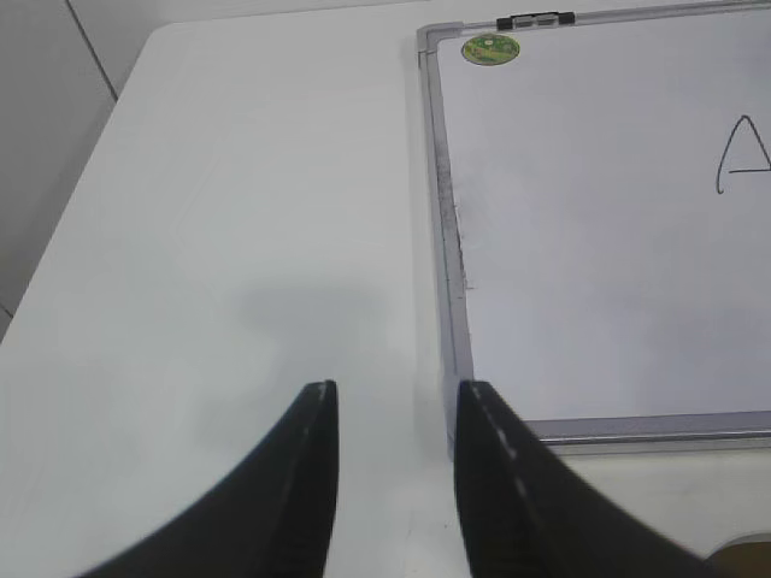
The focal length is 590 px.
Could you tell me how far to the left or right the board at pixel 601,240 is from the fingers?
Right: 14.8 centimetres.
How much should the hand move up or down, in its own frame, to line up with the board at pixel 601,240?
Down: 5.5 centimetres.
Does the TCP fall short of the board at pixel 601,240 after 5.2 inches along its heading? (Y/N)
Y.
